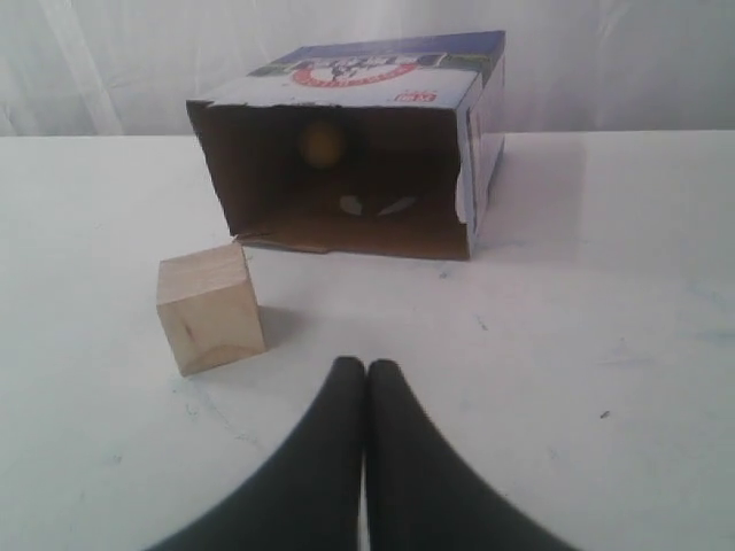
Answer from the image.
Query: does the point at (710,372) sit closer to the lens than the box at (368,80) does
Write 1 for yes and 0 for no.
Result: 1
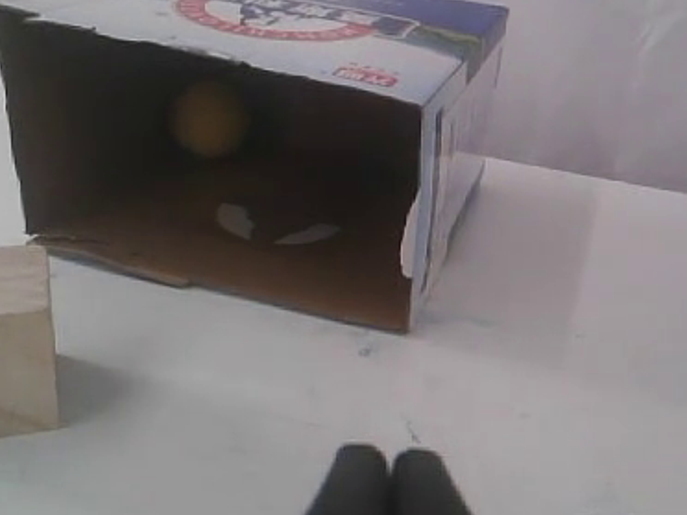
Query: does the point at (296,137) sit closer to the lens than the point at (665,436) does
Write 1 for yes and 0 for no.
Result: 0
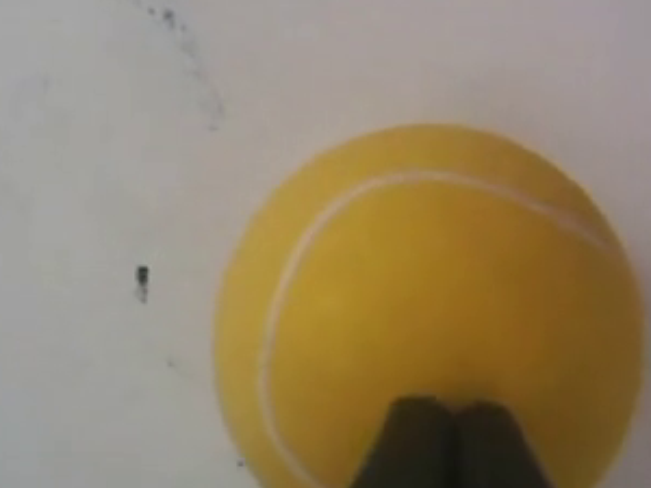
Query: does the ball at (422,293) sit closer to the lens than the point at (105,417) does
Write 1 for yes and 0 for no.
Result: 1
